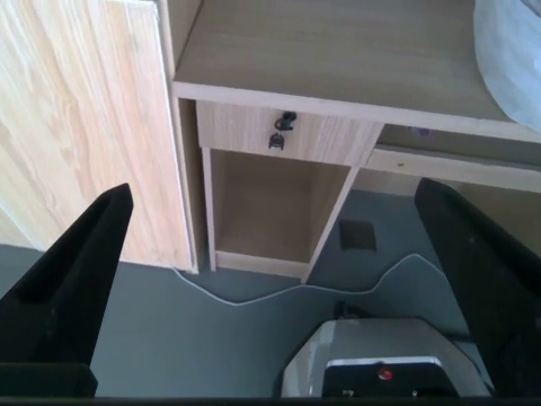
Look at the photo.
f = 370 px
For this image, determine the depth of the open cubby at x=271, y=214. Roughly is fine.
Approximately 111 cm
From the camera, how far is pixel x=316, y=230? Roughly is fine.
Approximately 96 cm
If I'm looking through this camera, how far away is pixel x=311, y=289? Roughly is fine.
Approximately 111 cm
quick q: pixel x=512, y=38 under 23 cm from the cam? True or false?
False
